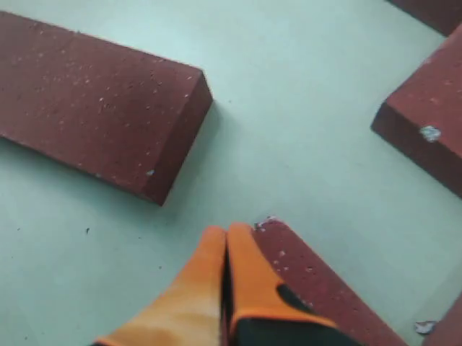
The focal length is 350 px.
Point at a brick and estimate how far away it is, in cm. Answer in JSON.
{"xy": [116, 112], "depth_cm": 29.8}
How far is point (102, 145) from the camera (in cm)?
28.8
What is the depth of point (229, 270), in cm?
9.5
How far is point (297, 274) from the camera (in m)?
0.232
